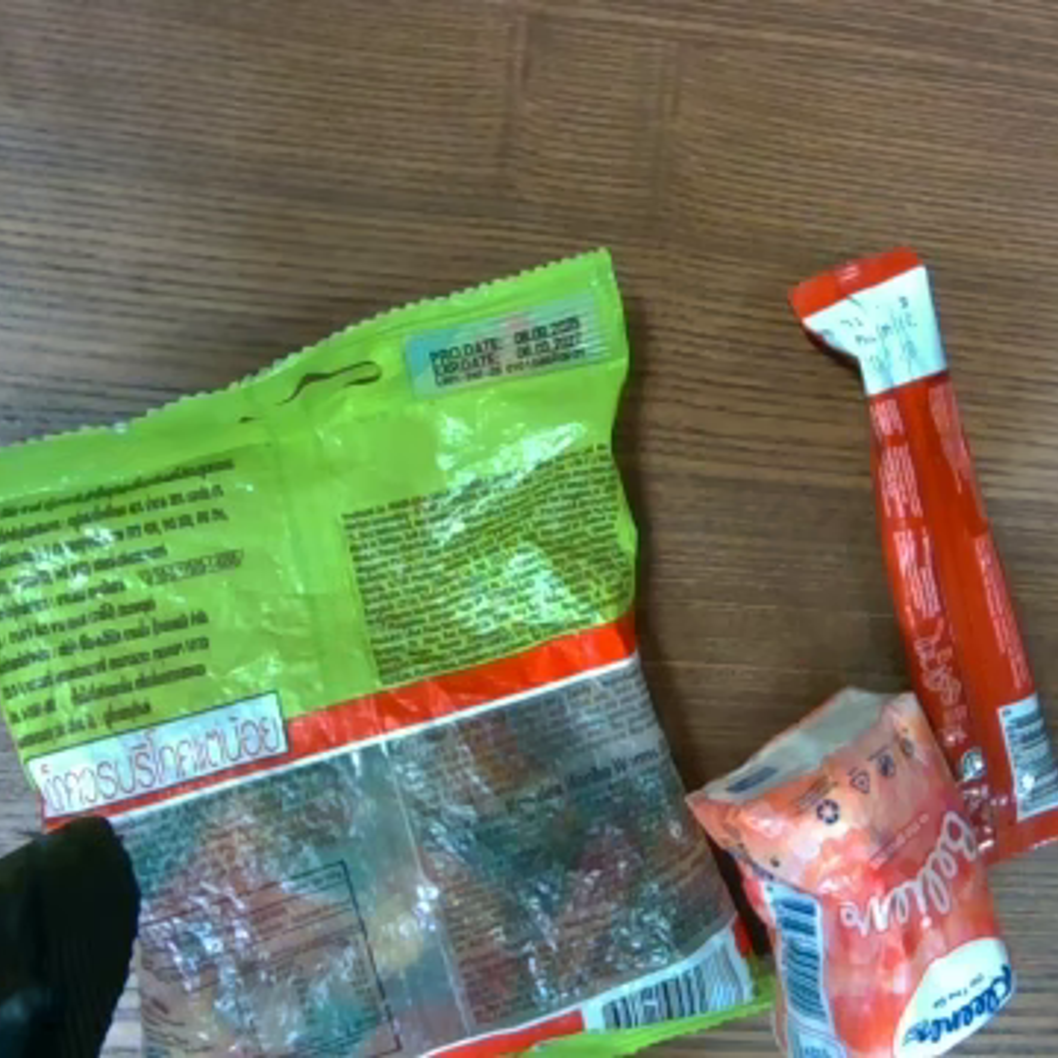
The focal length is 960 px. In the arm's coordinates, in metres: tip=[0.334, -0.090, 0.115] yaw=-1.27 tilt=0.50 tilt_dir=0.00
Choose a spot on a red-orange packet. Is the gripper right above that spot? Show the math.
Red-orange packet: pixel (862, 304)
Where the gripper would land: (529, 706)
Offset right in the image ~ 0.077 m
Offset up in the image ~ 0.089 m
Image right, in the arm's axes = (cos(yaw), sin(yaw)) = (cos(-1.27), sin(-1.27)) = (0.296, -0.955)
Image up, in the arm's axes = (-sin(yaw), cos(yaw)) = (0.955, 0.296)
Move = offset right * image right + offset up * image up = 0.077 * (0.296, -0.955) + 0.089 * (0.955, 0.296) = (0.108, -0.047) m
Target = tip + move = (0.334, -0.090) + (0.108, -0.047) = (0.442, -0.137) m
Length of the move = sqrt(0.108**2 + (-0.047)**2) = 0.118 m
Lined up (within 0.02 m)? 0.118 >= 0.02, so no
